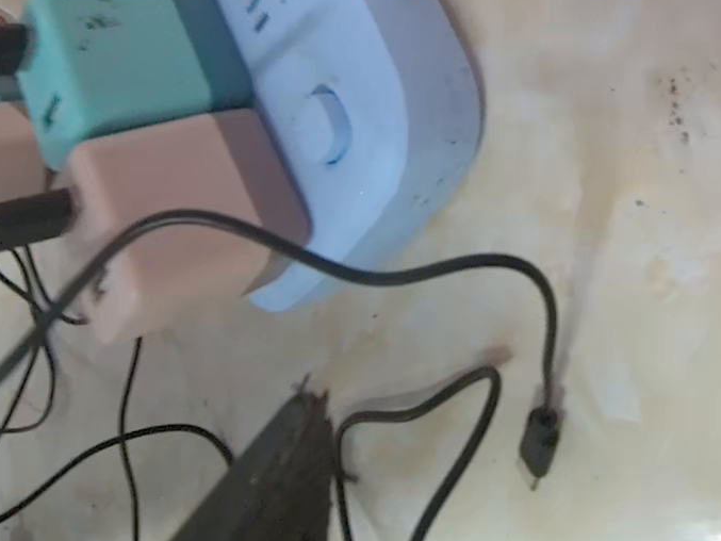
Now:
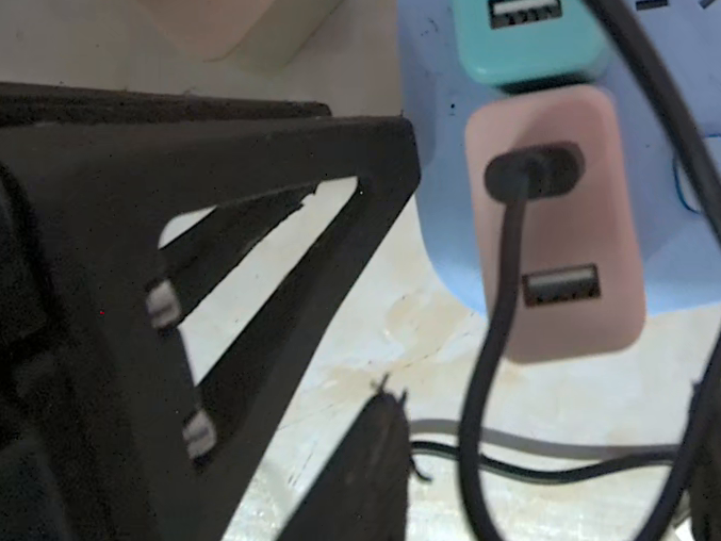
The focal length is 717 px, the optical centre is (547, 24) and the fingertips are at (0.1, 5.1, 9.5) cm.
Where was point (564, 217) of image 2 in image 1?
[79, 250]
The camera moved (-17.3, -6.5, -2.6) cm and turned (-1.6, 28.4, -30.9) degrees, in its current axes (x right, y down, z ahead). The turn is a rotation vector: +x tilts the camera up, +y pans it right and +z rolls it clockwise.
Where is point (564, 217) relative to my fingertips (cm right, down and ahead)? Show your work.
Same point in image 1: (79, 250)
Lens distortion: small
Corrected for the turn = (79, 250) rotated by (1.6, -28.4, 30.9) degrees = (-871, -235)
Disparity in x = -871 − 564 = -1435 px
Pixels from centre = -871 − 547 = -1418 px
Depth = (focal length × move right − pixels from centre × move ahead) ÷ disparity = (717 × (-17.3) − (-1418) × (-2.6)) ÷ (-1435) = (-12404.1 − 3686.8) ÷ (-1435) = -16090.9 ÷ (-1435) = 11.2 cm
Right of the camera ≈ 0.3 cm
Down from the camera ≈ 2.8 cm
Offset = (right, down, depth) − fingertips = (0.3, 2.8, 11.2) − (0.1, 5.1, 9.5) = (0.2, -2.3, 1.7) cm
Between the fingers? no
